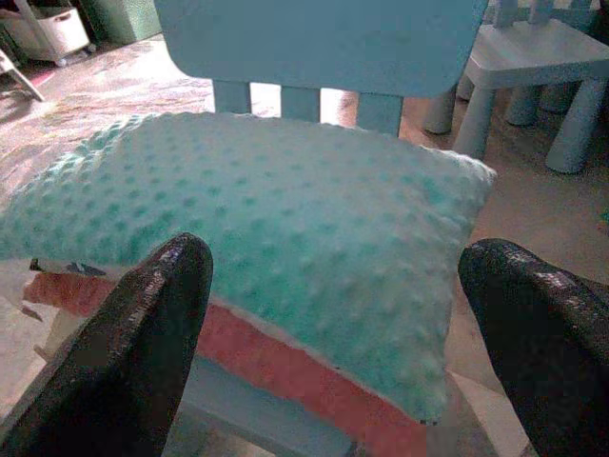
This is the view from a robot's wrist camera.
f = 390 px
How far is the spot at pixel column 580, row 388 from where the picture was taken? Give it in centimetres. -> Estimated at 6.3 centimetres.
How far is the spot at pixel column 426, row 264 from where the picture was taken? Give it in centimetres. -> Estimated at 23.4 centimetres.
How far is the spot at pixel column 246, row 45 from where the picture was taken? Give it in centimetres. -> Estimated at 43.2 centimetres.
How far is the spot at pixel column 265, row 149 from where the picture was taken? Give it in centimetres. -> Estimated at 32.6 centimetres.
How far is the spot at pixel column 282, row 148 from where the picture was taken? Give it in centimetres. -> Estimated at 33.0 centimetres.
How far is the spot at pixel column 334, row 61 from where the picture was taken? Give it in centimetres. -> Estimated at 40.4 centimetres.
